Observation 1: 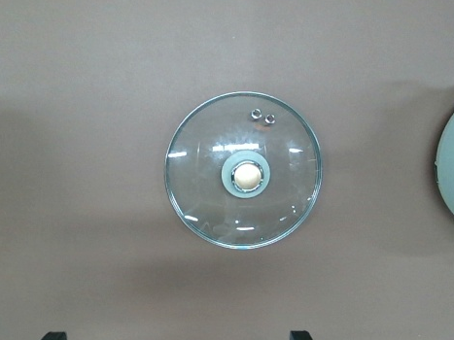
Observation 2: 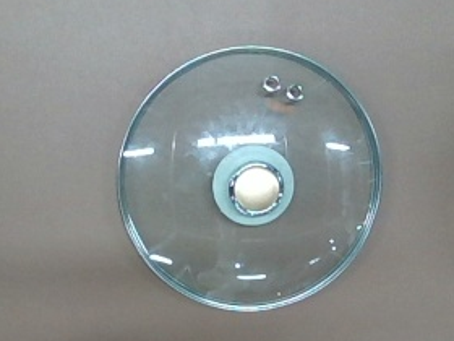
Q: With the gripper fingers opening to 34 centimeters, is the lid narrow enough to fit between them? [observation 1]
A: yes
